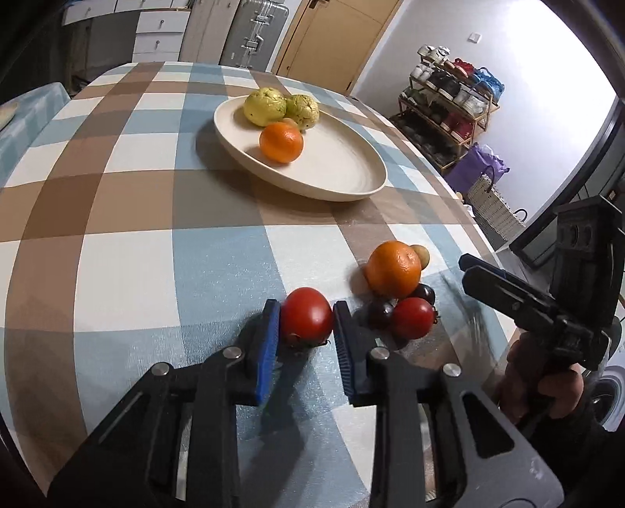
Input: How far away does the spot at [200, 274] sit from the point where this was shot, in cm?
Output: Approximately 13.1 cm.
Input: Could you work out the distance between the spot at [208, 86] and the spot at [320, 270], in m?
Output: Best guess: 0.347 m.
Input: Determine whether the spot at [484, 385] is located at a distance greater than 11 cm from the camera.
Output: yes
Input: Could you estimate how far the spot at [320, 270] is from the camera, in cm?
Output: 16.8 cm.
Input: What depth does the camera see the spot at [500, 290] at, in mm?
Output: Depth: 108 mm.
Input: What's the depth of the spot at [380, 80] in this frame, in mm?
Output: It's about 2018 mm away.
